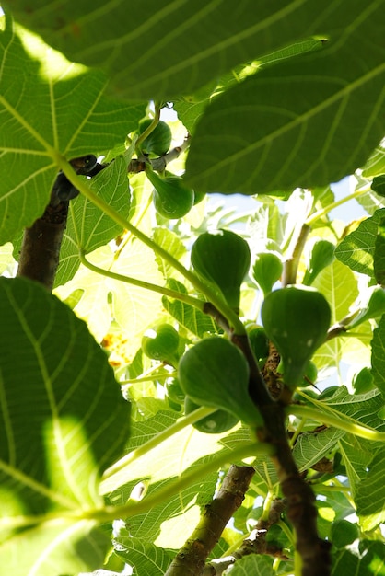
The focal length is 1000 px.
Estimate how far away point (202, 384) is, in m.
0.49
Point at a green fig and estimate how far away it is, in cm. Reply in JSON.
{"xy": [296, 327], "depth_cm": 50.3}
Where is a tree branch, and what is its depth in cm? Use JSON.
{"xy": [286, 468], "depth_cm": 44.1}
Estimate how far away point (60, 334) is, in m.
0.46
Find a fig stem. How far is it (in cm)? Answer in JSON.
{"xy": [153, 247], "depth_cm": 55.1}
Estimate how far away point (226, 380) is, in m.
0.47
